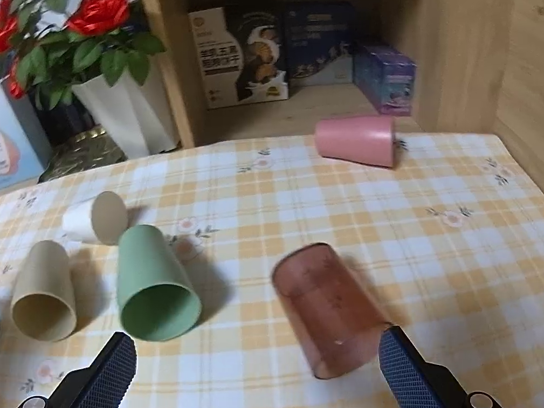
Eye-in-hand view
After the wrist spins the camera half a turn around its viewing axis, where would the pink cup seen at column 360, row 139 be relative to the green cup seen at column 156, row 298: left or right?
a) left
b) right
-> a
If you rotated the image a half turn, which side of the translucent brown cup seen at column 336, row 322 would the green cup seen at column 156, row 298 be on, left or right?
a) right
b) left
-> a
Suppose a depth sensor's output is colored so far things are bright and near things are dark. Which of the pink cup seen at column 360, row 139 or the translucent brown cup seen at column 336, row 322 shows up darker?
a) the pink cup
b) the translucent brown cup
-> b
